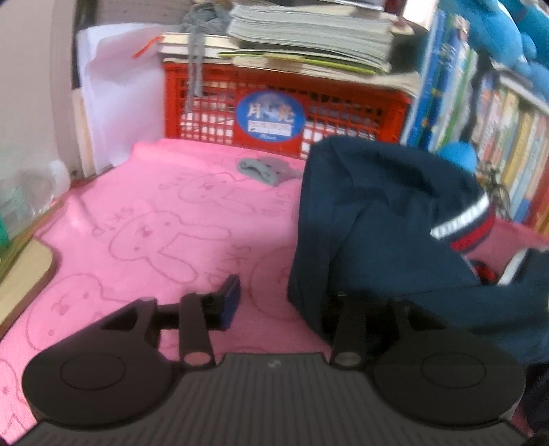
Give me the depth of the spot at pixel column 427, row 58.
roughly 24.1 cm
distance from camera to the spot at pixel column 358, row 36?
roughly 21.3 cm
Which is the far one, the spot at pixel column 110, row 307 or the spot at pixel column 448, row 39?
the spot at pixel column 448, row 39
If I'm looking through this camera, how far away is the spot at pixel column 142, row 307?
roughly 8.4 cm
